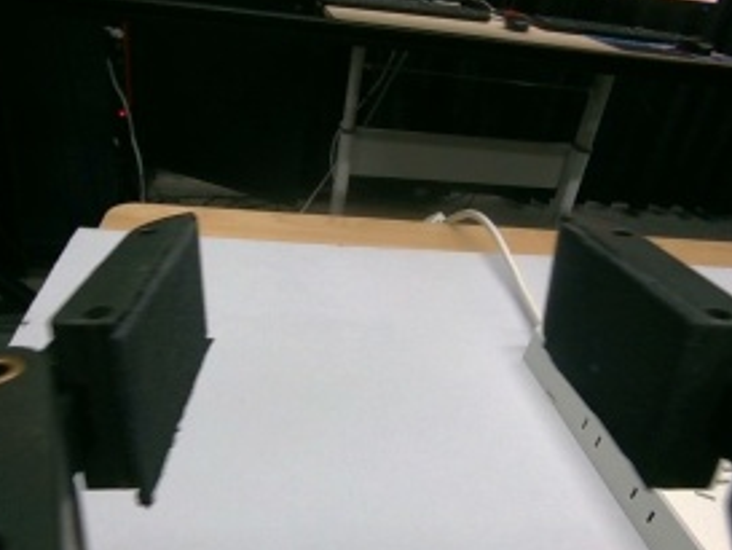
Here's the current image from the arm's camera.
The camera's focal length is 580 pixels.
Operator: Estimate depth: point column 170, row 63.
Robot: 1.97 m
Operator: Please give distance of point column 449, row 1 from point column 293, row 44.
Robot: 0.51 m
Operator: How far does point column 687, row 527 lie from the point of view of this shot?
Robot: 0.24 m
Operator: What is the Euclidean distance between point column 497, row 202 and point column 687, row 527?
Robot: 2.24 m
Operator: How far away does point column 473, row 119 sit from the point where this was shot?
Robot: 2.17 m
